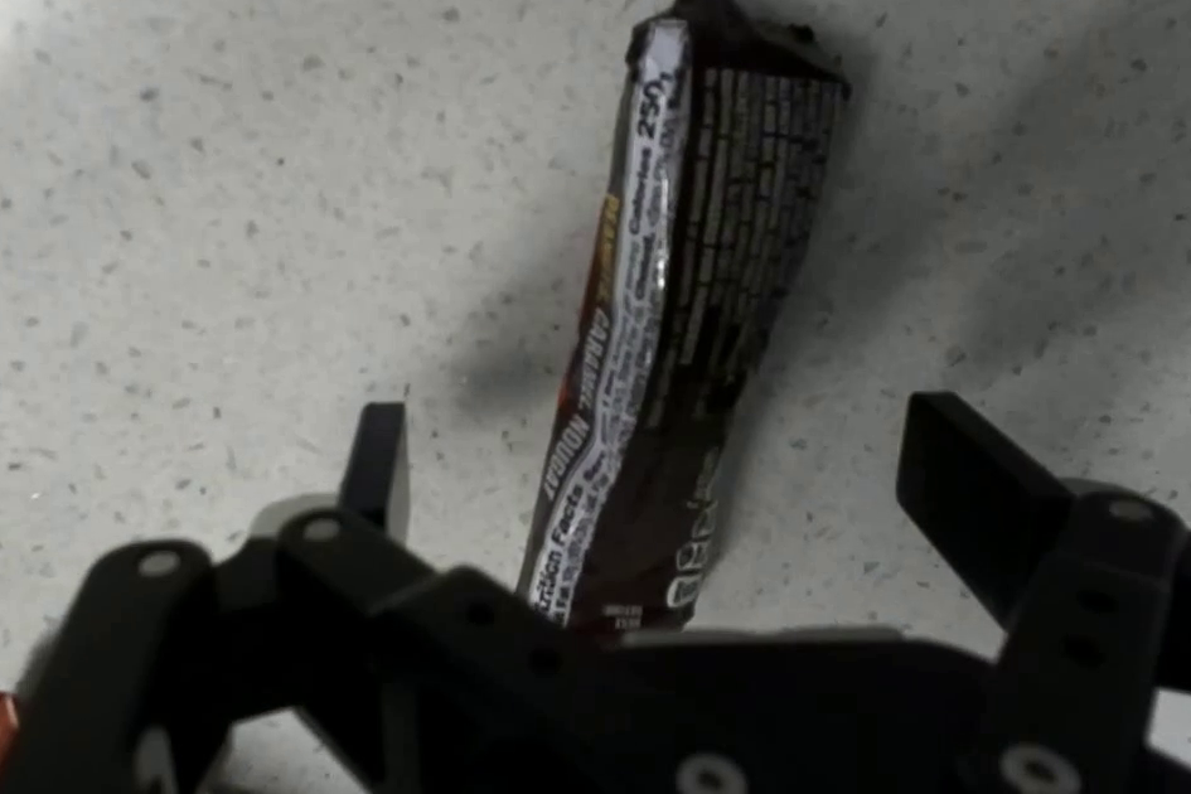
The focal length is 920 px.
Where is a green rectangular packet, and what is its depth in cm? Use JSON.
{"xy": [693, 303], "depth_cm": 14.6}
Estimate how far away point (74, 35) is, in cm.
15.1
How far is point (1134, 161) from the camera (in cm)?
17.1
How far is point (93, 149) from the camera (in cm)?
15.9
